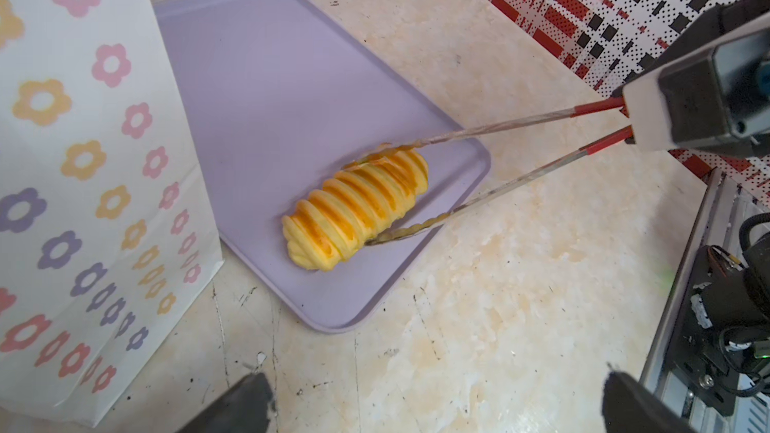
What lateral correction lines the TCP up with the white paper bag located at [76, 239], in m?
left 0.134 m
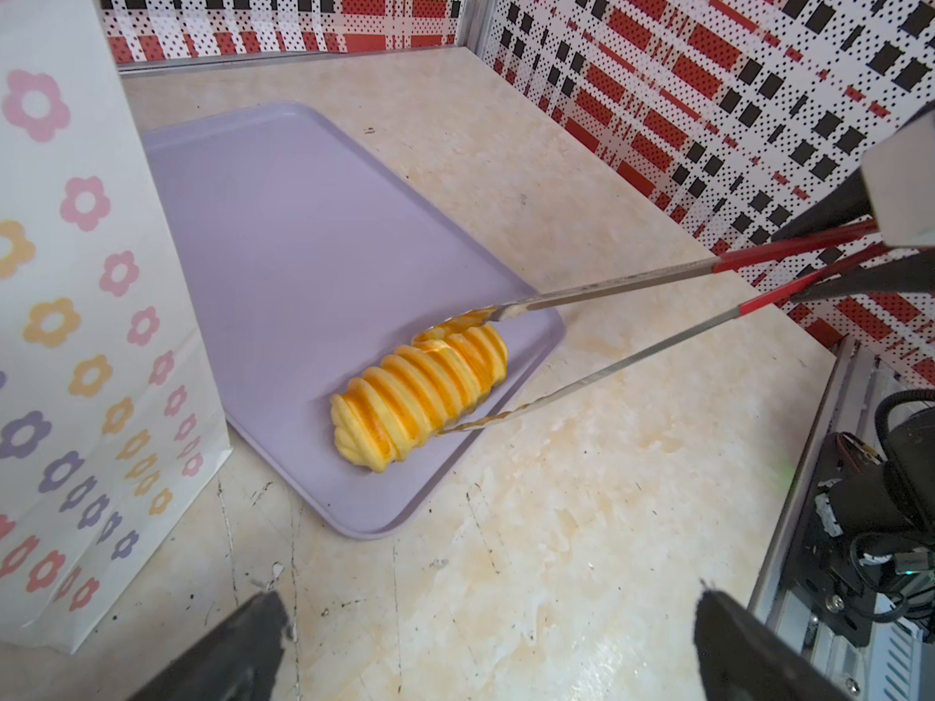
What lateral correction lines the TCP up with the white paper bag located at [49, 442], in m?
left 0.137 m
